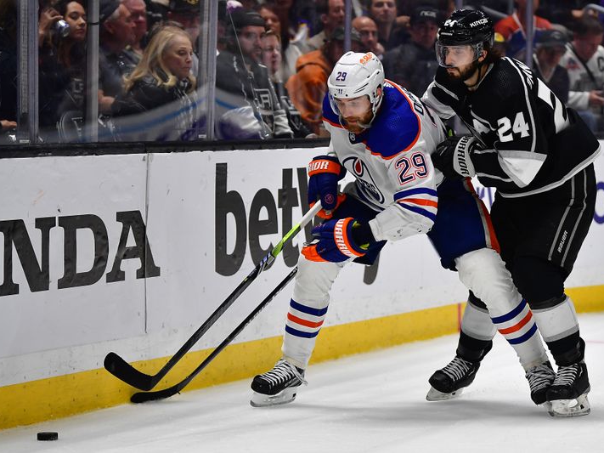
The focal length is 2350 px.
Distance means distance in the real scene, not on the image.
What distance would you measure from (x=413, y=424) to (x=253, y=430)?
20.7 inches

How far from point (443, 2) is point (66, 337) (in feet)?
14.4

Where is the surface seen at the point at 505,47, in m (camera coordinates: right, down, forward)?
(1.06, -0.93, 12.26)

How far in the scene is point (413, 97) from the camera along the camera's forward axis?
298 inches

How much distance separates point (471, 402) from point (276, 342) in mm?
1542

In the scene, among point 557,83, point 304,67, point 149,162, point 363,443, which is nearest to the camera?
point 363,443

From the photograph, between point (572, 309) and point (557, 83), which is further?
point (557, 83)

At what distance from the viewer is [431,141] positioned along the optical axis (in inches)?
296

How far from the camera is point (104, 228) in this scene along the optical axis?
784 centimetres

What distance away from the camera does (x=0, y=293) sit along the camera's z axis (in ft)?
23.4

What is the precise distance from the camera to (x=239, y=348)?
9047 millimetres

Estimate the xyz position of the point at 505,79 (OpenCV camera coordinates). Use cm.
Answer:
(62, -45, 718)

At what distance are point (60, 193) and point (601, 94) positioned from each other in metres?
5.96

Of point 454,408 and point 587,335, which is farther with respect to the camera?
point 587,335

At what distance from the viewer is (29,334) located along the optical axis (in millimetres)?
7383

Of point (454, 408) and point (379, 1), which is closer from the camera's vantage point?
point (454, 408)

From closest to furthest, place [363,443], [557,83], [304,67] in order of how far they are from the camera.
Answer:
1. [363,443]
2. [304,67]
3. [557,83]

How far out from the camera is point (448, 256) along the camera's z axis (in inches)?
299

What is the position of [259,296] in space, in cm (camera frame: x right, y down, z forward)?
(-17, 27, 920)

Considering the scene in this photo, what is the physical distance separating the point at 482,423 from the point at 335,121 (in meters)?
1.10

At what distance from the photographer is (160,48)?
885cm

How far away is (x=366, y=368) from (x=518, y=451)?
9.65ft

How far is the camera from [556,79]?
12.7m
